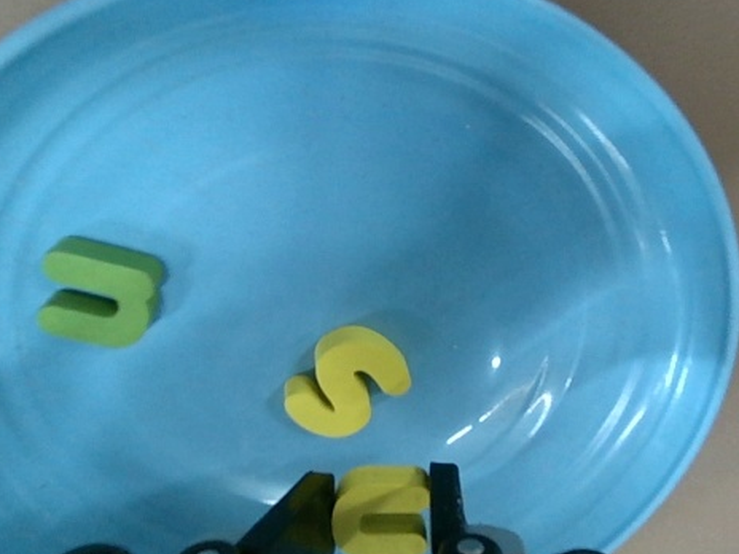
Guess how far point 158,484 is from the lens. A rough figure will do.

17cm

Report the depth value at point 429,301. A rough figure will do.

16cm

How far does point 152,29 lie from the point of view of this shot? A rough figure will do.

11cm

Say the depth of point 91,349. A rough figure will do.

15cm

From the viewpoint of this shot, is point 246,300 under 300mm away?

yes

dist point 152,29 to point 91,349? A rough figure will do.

8cm

